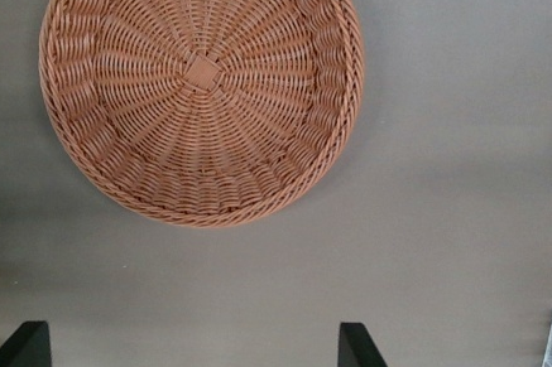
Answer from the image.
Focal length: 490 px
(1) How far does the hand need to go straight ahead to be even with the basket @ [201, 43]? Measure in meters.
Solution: 0.330 meters.
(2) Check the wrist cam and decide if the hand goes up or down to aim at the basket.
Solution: Up.
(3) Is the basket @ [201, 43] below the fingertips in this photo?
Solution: No.
